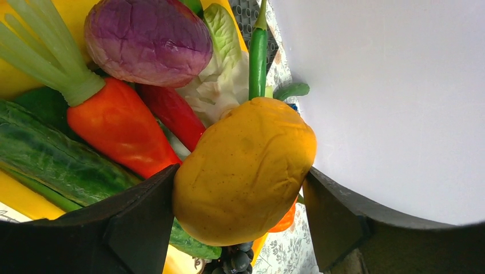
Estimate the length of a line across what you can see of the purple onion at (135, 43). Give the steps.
Physical size ≈ 6.9 cm
Edges: (87, 43), (211, 43)
Size in pixels = 211 − 87 = 124 px
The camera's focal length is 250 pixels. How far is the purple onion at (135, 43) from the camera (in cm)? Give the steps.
Depth = focal length × physical size / size in pixels = 250 × 6.9 / 124 = 13.9 cm
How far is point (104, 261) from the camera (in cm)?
6.8
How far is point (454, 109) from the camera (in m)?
0.424
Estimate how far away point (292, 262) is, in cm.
60.4
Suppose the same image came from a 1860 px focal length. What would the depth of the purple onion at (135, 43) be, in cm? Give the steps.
Depth = focal length × physical size / size in pixels = 1860 × 6.9 / 124 = 103.5 cm
